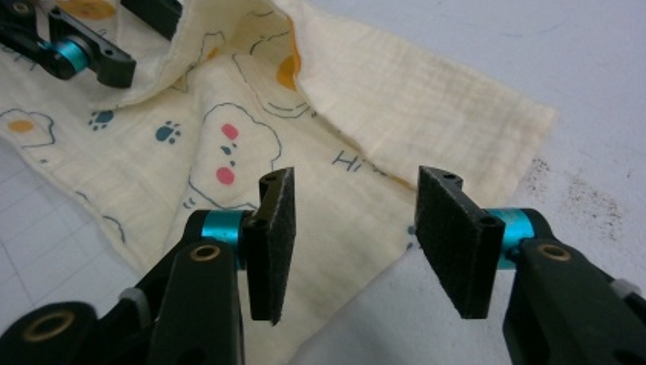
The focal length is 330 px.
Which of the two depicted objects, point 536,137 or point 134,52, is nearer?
point 536,137

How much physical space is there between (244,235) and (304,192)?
80 mm

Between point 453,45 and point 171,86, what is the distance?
17.3 cm

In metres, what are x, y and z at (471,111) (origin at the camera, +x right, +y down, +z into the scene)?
(0.077, -0.037, 0.172)

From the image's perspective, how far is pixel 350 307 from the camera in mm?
123

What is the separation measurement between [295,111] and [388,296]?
10.6 centimetres

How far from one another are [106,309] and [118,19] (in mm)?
190

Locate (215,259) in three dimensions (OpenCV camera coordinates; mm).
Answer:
(-21, 15, 65)

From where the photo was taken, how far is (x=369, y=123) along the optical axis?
6.74 inches

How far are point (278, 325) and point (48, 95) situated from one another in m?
0.206

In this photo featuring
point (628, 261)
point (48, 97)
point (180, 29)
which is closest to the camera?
point (628, 261)

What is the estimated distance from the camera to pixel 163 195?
15.9 centimetres

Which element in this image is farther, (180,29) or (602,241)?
(180,29)

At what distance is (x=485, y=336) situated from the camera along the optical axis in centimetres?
11.4

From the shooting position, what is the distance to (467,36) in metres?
0.211

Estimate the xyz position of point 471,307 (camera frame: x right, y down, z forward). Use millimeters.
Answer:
(33, 27, 73)

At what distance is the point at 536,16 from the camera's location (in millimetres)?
218

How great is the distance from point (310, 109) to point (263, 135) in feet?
0.099

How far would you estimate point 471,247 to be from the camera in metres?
0.069

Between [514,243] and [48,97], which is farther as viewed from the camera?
[48,97]

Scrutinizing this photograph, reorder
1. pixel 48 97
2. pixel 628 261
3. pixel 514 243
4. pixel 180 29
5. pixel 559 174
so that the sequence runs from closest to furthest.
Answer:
pixel 514 243 < pixel 628 261 < pixel 559 174 < pixel 180 29 < pixel 48 97

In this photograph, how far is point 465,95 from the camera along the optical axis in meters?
0.177

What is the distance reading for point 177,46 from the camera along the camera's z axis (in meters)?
0.174
